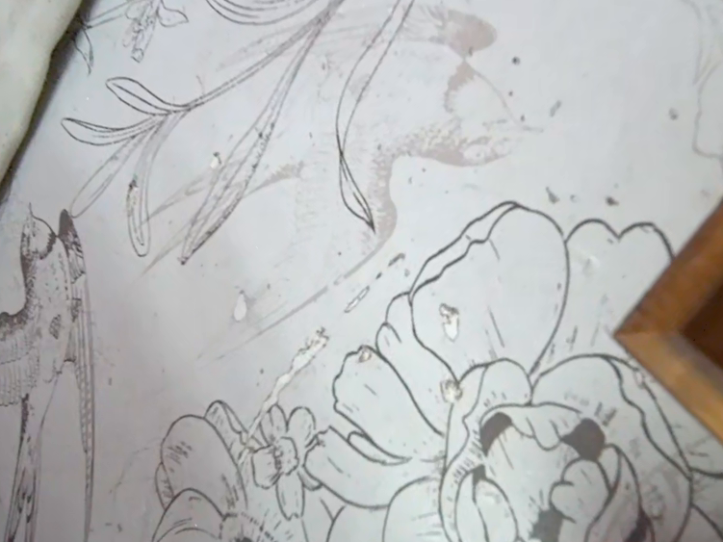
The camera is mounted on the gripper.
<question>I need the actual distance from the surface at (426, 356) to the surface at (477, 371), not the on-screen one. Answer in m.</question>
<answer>Just about 0.013 m.</answer>
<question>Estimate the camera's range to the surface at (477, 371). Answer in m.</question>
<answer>Its depth is about 0.133 m.</answer>
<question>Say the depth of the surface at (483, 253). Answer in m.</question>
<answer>Roughly 0.136 m.</answer>
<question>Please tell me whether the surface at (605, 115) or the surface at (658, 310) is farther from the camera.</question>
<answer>Farther: the surface at (605, 115)</answer>
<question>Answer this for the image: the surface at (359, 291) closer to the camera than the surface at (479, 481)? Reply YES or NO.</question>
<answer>NO</answer>
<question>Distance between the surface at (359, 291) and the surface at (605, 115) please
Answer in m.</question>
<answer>Looks like 0.066 m.</answer>
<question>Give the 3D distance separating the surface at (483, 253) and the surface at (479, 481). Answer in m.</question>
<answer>Straight line: 0.044 m.</answer>
